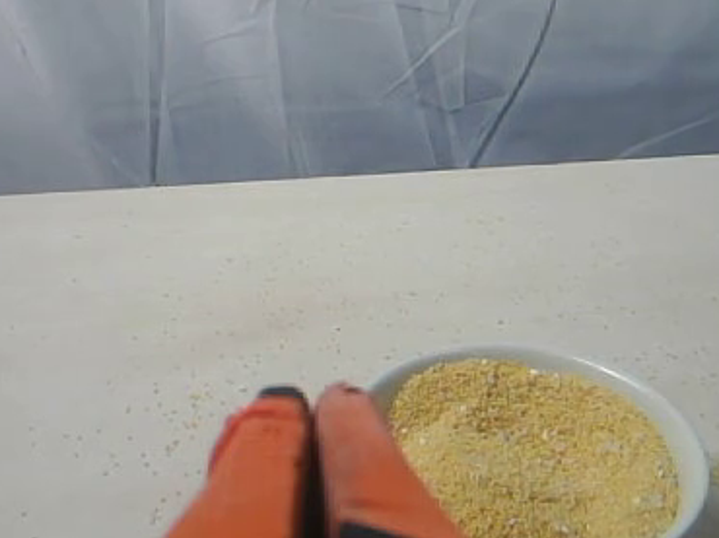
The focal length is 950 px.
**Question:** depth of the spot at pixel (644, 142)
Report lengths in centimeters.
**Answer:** 84 cm

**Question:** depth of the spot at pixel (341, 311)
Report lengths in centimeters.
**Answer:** 56 cm

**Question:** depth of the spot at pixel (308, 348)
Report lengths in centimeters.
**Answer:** 53 cm

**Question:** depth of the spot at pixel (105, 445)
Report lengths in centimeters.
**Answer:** 47 cm

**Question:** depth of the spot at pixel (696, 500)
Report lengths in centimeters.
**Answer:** 35 cm

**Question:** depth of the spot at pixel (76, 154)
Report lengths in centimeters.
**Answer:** 85 cm

